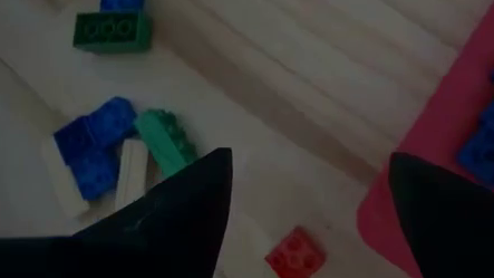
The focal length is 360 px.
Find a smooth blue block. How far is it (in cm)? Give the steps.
Pixel: (110, 121)
Opposite edges: (92, 132), (133, 111)
Span in pixels = √((133 − 92)² + (132 − 111)²) = 46 px
Real span ≈ 3.8 cm
Distance from the camera = focal length × real span ÷ span in pixels = 360 × 3.8 ÷ 46 = 29.7 cm
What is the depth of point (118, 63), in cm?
33.7
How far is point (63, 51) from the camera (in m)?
0.350
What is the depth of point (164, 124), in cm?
28.6
